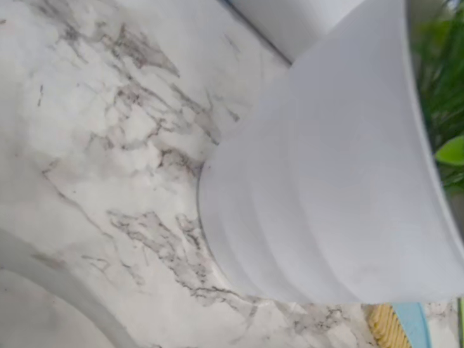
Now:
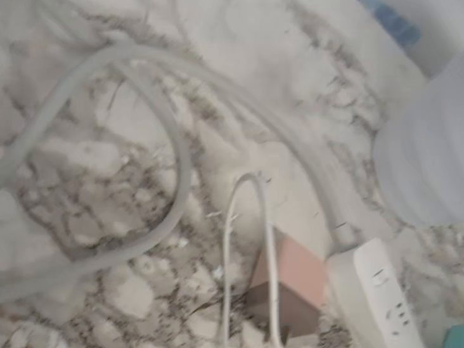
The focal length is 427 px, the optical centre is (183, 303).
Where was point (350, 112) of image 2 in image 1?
[153, 149]
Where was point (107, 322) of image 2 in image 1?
out of view
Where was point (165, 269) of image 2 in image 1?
out of view
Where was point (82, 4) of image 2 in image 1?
out of view
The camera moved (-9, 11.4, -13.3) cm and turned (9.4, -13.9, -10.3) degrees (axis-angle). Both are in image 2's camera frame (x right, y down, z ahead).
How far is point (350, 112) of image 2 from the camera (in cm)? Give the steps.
In image 1: (153, 149)
Lens distortion: small, but non-square pixels can throw off triangulation
Estimated depth ~ 35.2 cm
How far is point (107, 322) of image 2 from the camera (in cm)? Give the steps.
In image 1: out of view, so can't triangulate
Estimated depth ~ 21.3 cm
